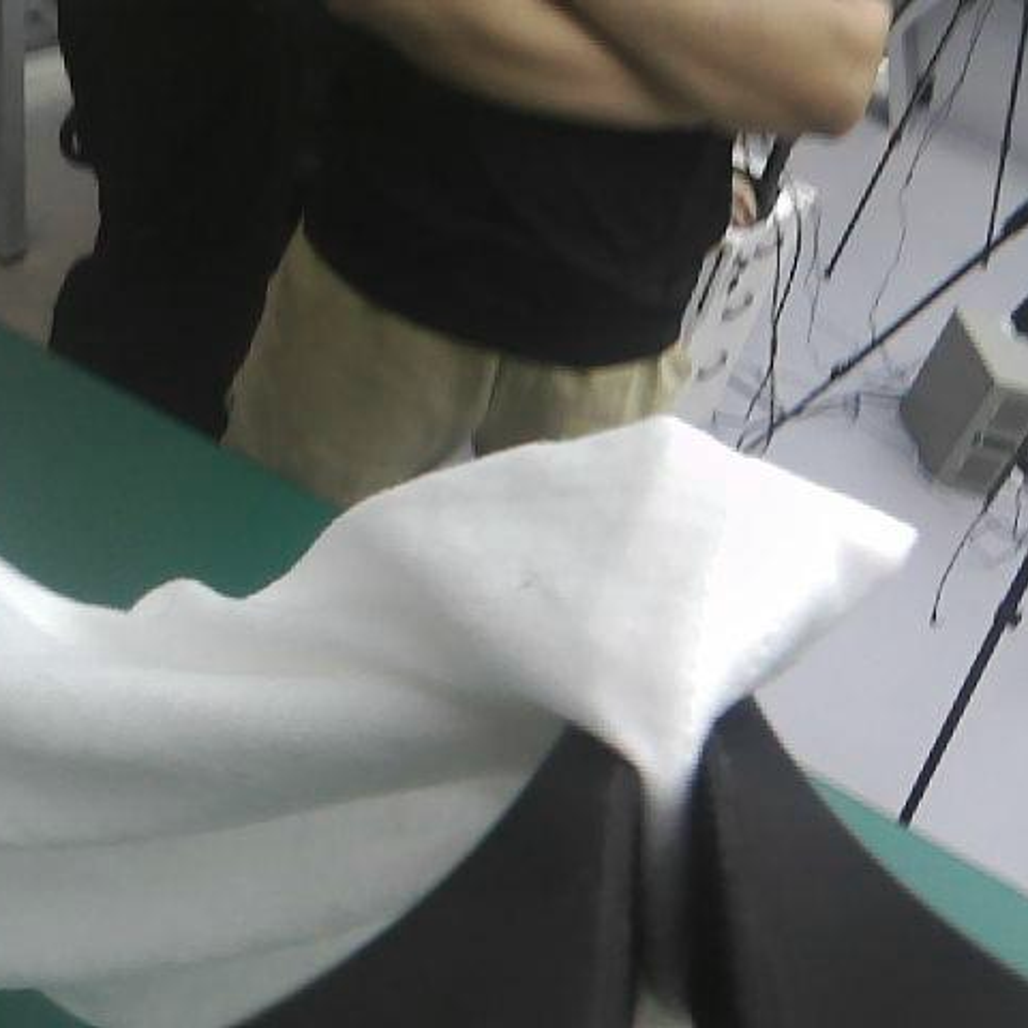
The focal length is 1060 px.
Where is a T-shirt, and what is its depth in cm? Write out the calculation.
Location: (536, 236)
Opposite edges: (323, 161), (698, 267)
Size in pixels = √((698 − 323)² + (267 − 161)²) = 390 px
Physical size ≈ 33.3 cm
Distance = focal length × physical size / size in pixels = 1060 × 33.3 / 390 = 90.5 cm
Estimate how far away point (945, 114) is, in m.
4.06
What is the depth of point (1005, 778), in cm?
195.3
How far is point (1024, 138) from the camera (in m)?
4.62
